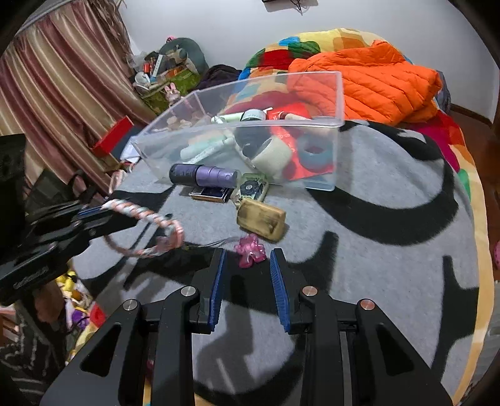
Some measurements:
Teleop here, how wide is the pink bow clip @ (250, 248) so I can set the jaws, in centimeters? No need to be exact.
approximately 2cm
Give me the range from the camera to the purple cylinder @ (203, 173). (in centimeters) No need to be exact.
approximately 20cm
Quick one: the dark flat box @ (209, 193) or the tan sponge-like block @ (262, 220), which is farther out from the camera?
the dark flat box
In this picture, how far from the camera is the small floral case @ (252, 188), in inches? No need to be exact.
approximately 7in
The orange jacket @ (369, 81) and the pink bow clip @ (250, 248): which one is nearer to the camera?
the pink bow clip
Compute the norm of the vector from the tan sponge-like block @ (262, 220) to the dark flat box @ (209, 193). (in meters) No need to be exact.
approximately 0.08m
